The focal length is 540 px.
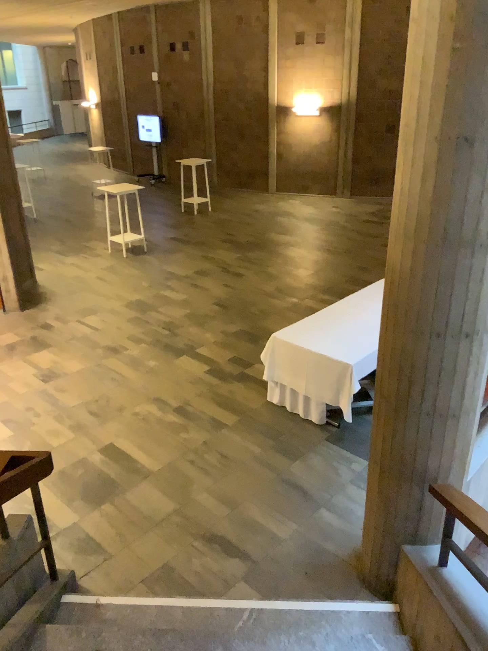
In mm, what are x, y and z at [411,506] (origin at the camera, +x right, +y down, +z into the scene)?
(902, 1002, 2902)

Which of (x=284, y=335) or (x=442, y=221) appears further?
(x=284, y=335)

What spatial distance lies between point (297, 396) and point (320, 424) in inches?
12.6

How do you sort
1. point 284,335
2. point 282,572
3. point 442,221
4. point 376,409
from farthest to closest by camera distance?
point 284,335, point 282,572, point 376,409, point 442,221

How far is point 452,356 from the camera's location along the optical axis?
8.19 feet

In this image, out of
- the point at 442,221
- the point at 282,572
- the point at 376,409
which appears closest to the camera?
the point at 442,221

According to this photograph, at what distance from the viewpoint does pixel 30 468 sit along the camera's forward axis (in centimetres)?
288

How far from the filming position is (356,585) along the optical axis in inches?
130

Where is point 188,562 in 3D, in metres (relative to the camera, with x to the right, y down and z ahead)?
(-0.36, 1.58, 3.52)

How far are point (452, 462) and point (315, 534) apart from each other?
4.46 ft

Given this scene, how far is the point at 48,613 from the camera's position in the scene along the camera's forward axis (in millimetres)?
2916

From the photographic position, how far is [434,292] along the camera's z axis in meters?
2.41

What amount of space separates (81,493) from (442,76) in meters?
3.62

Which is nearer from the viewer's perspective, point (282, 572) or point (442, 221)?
point (442, 221)

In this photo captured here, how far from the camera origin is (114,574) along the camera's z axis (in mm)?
3387

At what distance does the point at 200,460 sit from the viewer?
449 centimetres

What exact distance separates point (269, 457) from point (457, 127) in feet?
10.2

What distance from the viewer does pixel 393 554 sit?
309 cm

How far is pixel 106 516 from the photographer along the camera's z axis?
3.89 metres

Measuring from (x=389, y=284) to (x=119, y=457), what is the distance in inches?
115

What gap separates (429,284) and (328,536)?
2101 mm

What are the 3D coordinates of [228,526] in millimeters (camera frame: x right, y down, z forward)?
(-100, 1460, 3814)
